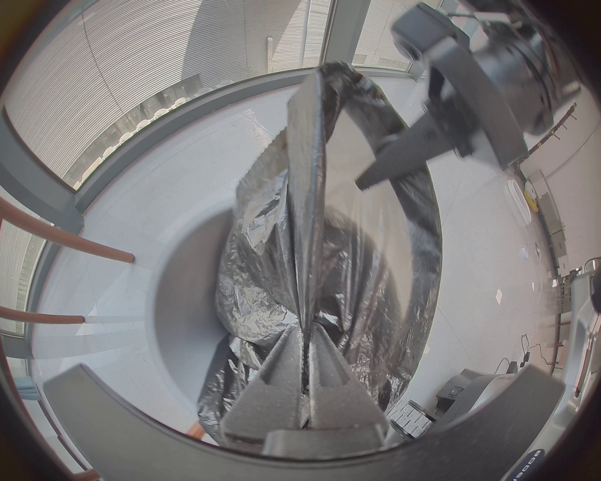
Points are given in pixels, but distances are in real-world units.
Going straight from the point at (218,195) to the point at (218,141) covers 25 cm.
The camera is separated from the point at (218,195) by 42 cm.
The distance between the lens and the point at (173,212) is 39 cm.
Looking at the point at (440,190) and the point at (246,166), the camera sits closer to the point at (246,166).
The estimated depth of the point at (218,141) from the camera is 50 cm.
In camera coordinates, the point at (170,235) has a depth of 37 cm.
